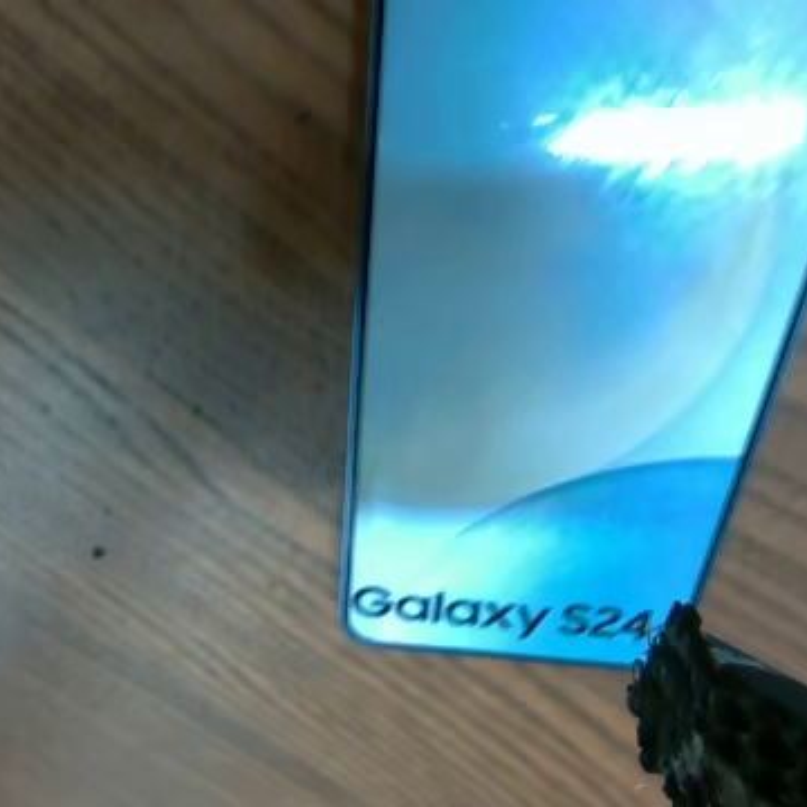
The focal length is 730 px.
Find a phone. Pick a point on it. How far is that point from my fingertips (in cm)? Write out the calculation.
Where the fingertips would meet: at (306, 662), depth: about 9.5 cm
Phone: at (617, 144), depth: about 11.2 cm
Ahead = object depth - fingertip depth = 11.2 - 9.5 = 1.7 cm
Right of the fingertips: about 4.8 cm
Down from the fingertips: about -7.4 cm
Straight-line distance = sqrt(ahead^2 + right^2 + down^2) = sqrt(1.7^2 + 4.8^2 + (-7.4)^2) = 9.0 cm
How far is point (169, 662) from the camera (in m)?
0.189
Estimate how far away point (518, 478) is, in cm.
14.2
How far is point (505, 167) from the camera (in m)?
0.115
